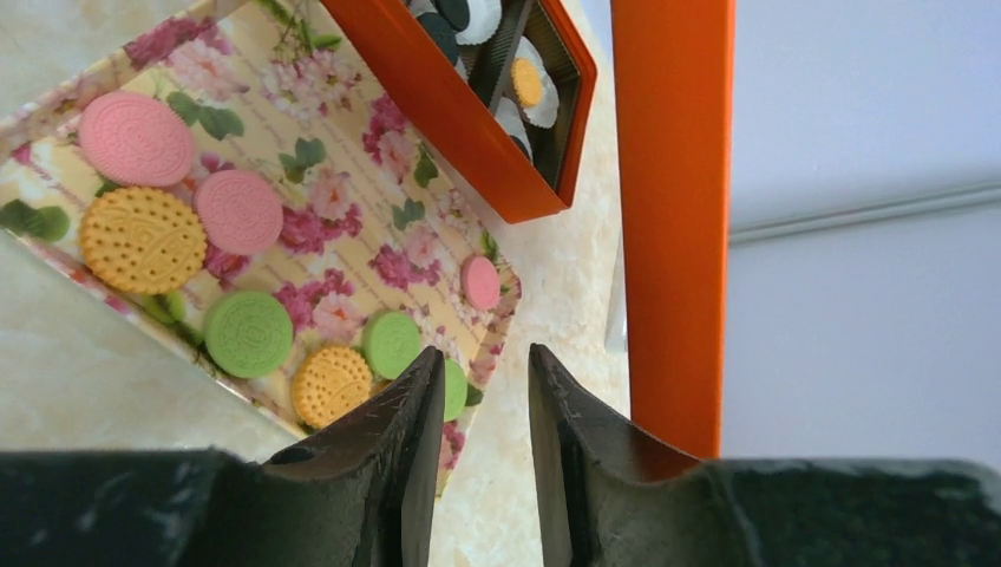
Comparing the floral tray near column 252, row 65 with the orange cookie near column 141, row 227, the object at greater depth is the floral tray.
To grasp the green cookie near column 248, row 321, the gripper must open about 4 cm.
